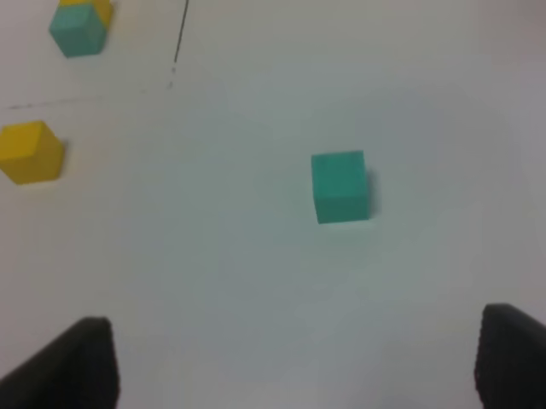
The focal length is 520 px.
Where does the teal cube @ (339, 179) sit laterally compared with the fingertips?
A: left 0.054 meters
B: right 0.054 meters
B
What left-right shift would put the TCP in line with the yellow cube @ (31, 151)?
A: right 0.200 meters
B: left 0.200 meters
B
After a 0.15 meters push forward along its pointing axis, is the end effector still shy of the yellow cube @ (31, 151)?
A: Yes
B: No
A
Please estimate how far the teal cube @ (339, 179) lies ahead of the gripper tips along its pointing axis.
A: 0.157 meters
B: 0.094 meters
C: 0.057 meters
D: 0.260 meters
D
